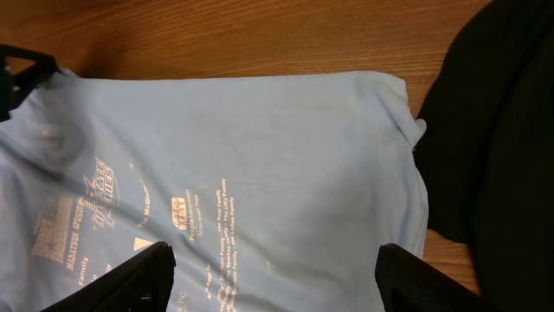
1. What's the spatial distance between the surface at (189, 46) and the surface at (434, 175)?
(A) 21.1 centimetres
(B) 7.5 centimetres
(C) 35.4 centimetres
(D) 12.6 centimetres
(C)
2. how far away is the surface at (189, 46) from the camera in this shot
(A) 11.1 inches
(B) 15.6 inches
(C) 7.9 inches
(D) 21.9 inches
(B)
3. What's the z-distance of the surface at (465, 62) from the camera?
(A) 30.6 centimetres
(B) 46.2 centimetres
(A)
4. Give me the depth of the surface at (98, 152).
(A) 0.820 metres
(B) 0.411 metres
(B)
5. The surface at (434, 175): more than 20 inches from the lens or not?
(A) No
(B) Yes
(A)
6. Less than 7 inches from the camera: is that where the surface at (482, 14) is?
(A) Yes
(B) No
(B)
